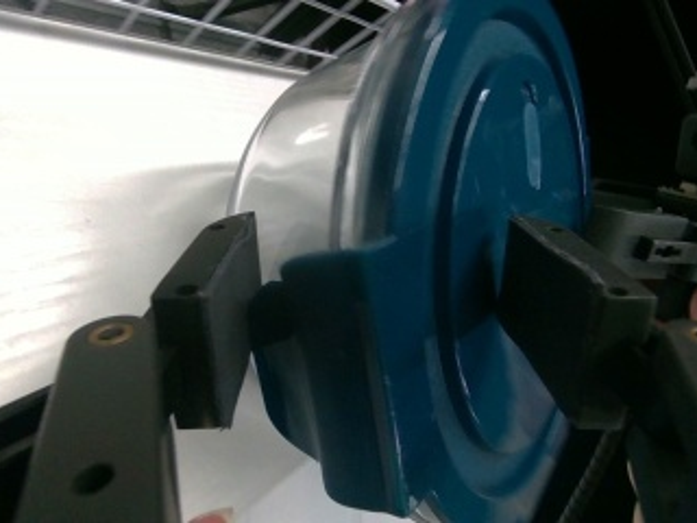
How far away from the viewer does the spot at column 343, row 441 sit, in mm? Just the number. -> 94
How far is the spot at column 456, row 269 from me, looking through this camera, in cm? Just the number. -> 10.2
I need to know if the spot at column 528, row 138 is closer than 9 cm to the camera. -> no
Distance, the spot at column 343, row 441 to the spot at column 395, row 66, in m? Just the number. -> 0.075
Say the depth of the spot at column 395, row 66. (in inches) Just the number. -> 3.7
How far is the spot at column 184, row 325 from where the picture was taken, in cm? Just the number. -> 7.9
